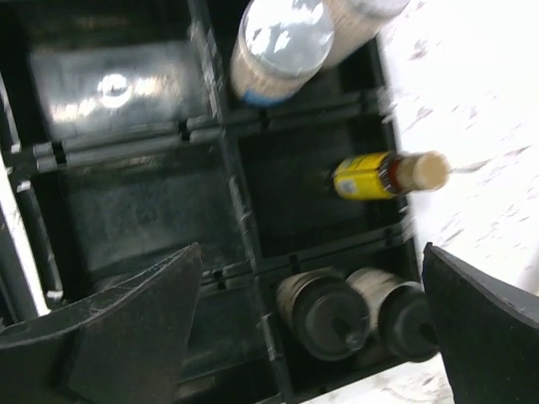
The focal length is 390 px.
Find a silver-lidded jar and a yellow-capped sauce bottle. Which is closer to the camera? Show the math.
Silver-lidded jar: at (285, 30), depth ~ 24.2 cm
Yellow-capped sauce bottle: at (392, 174), depth ~ 30.5 cm
Compare the depths: 24.2 < 30.5
Closer: silver-lidded jar
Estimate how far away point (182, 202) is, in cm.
37.7
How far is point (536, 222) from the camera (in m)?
0.495
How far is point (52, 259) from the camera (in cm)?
31.3
